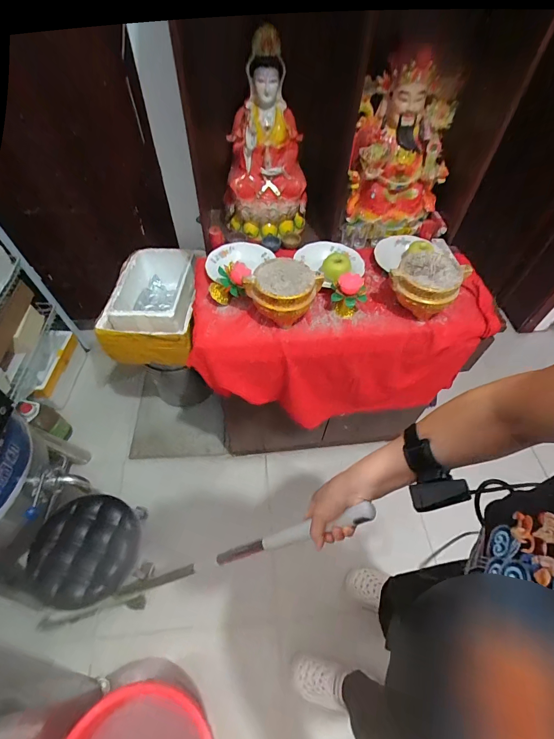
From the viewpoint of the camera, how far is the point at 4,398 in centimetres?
81.1

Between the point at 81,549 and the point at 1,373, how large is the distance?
0.746 meters

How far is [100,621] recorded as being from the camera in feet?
3.831

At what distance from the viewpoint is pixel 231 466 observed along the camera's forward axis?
1.523m

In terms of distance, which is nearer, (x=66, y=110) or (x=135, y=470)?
(x=66, y=110)

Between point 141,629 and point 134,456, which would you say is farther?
point 134,456

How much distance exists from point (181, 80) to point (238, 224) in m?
0.386

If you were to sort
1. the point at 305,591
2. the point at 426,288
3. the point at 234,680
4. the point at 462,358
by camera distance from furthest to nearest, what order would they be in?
the point at 305,591 → the point at 234,680 → the point at 462,358 → the point at 426,288

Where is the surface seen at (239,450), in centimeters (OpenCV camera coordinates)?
(-16.2, 34.5, 148.5)

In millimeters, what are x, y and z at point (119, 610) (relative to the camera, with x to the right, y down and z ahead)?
(-541, 827, 1194)

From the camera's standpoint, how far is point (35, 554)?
1.037m

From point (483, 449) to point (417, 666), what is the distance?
2.267 feet

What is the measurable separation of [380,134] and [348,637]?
158.0 centimetres

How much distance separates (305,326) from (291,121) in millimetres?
637

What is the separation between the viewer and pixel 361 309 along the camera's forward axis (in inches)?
36.23

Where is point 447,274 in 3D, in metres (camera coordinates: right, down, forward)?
(0.405, -0.227, 0.828)

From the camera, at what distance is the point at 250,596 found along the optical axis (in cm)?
121.3

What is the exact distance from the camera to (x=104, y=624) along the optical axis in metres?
1.163

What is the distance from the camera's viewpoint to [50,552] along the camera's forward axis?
105.4 centimetres

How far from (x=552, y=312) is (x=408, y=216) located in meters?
1.348

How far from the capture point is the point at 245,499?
5.009 feet

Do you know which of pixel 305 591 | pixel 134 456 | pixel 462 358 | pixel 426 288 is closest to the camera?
pixel 426 288

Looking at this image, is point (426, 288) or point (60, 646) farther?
point (60, 646)
